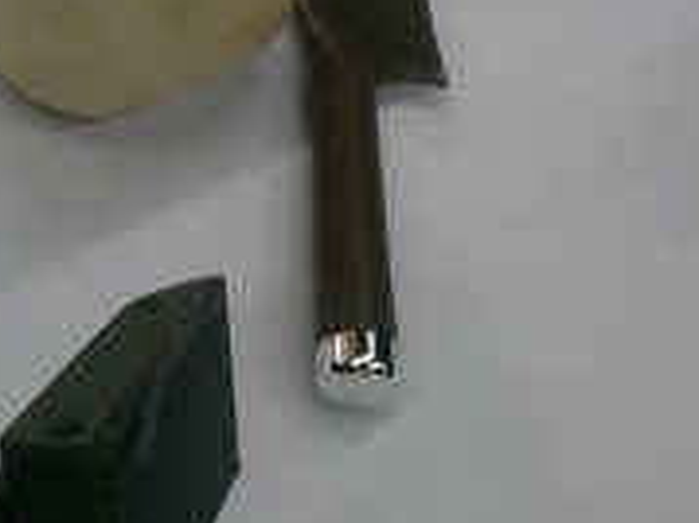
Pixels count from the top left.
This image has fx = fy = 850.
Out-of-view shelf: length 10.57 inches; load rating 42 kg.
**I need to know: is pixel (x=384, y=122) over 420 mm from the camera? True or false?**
False.

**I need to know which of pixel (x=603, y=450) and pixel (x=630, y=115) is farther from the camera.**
Pixel (x=630, y=115).

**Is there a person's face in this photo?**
No, there isn't.

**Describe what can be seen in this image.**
A dark object with a rod-like handle and a shiny silver end lies on a pale surface, with part of a rounded cream-coloured object at the upper left and a dark gripper finger at the lower left.

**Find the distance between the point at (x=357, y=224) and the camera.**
208 mm.

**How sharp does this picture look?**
The picture looks soft and somewhat blurry, with little fine detail.

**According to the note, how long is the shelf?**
The shelf is 10.57 inches long.

